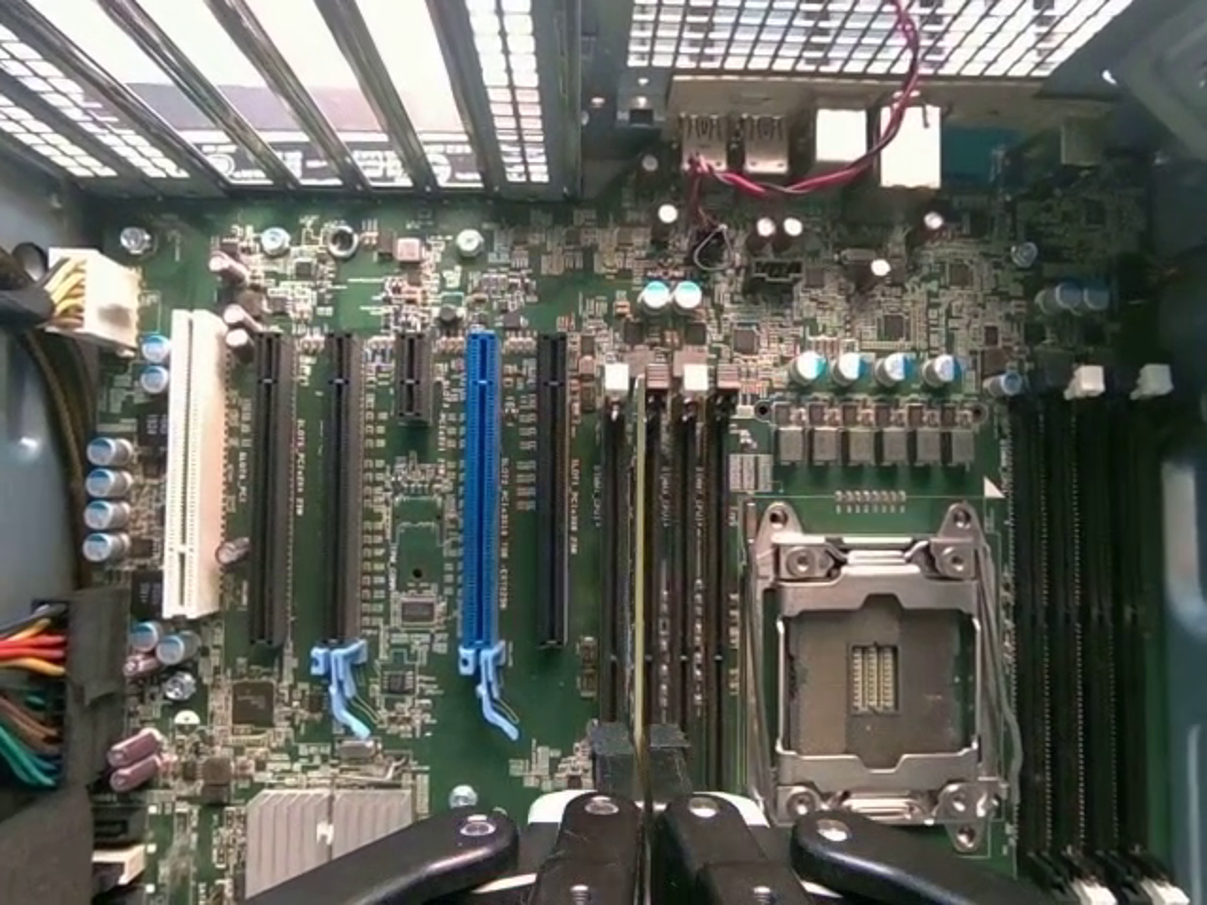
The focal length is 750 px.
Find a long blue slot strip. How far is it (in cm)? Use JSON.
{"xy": [479, 655], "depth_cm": 20.9}
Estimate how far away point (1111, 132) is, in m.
0.219
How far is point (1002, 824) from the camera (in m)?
0.221
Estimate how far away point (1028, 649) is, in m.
0.220
